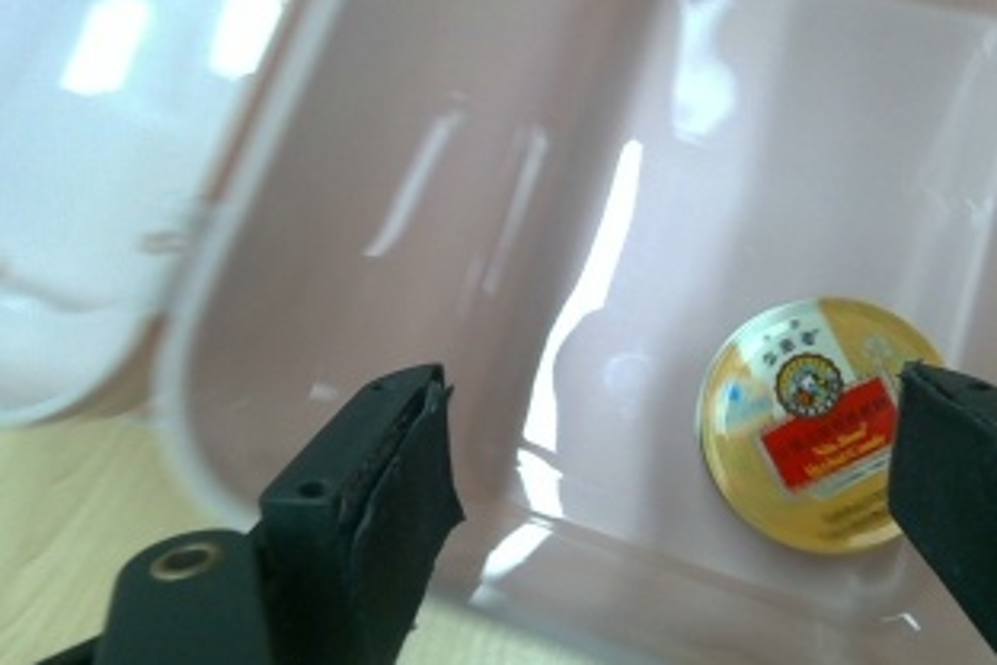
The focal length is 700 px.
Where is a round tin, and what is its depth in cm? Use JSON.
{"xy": [800, 382], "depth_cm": 20.8}
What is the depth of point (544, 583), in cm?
22.0
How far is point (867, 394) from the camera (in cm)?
20.5
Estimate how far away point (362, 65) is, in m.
0.131
